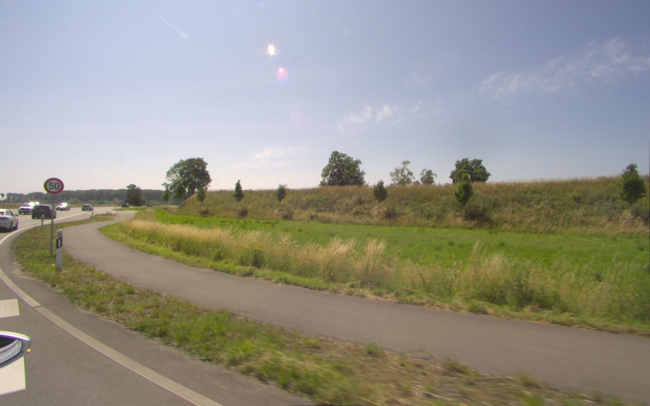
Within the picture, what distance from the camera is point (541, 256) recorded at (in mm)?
18718

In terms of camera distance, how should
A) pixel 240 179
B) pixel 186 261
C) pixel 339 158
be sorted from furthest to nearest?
pixel 339 158 > pixel 240 179 > pixel 186 261

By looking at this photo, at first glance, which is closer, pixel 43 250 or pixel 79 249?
pixel 43 250

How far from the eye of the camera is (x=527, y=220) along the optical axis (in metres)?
38.3

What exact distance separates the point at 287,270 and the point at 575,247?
2326 centimetres

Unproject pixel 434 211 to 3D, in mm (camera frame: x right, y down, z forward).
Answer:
(14554, 353, 44144)

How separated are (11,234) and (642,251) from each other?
126ft

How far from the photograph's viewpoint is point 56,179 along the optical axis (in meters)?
12.6

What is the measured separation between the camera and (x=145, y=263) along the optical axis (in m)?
11.3

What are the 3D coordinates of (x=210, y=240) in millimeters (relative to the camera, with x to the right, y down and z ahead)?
(-4899, 1286, 14125)

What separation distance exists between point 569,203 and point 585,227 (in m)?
4.71

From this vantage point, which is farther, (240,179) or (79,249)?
(240,179)

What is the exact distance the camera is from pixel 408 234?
3182 cm

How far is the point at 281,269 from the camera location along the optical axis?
1039 cm

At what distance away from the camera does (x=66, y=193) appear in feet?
41.8

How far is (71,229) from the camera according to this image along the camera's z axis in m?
27.1

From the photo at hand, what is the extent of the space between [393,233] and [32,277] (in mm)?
28410

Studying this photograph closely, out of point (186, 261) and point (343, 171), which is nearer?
point (186, 261)

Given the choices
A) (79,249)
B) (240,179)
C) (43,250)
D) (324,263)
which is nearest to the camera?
(324,263)

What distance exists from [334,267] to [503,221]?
36.5 meters

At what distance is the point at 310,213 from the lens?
2030 inches

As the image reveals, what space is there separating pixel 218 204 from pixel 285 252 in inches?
2399

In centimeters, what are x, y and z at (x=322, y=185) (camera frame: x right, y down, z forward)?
(-58, -476, 7084)
